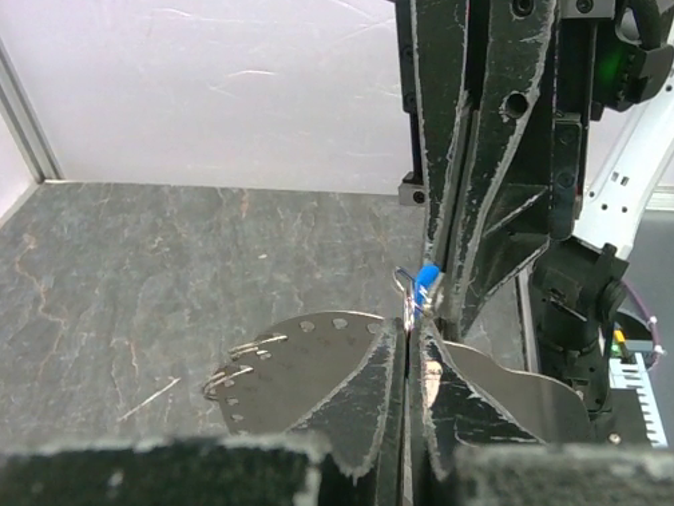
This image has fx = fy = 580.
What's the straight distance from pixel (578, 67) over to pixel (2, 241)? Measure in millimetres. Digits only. 825
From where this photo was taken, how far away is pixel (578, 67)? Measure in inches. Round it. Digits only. 8
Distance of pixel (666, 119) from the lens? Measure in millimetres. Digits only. 476
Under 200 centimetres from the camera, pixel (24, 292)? Yep.
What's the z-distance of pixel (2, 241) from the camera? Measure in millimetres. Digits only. 835
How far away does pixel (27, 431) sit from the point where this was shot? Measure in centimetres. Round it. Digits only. 61
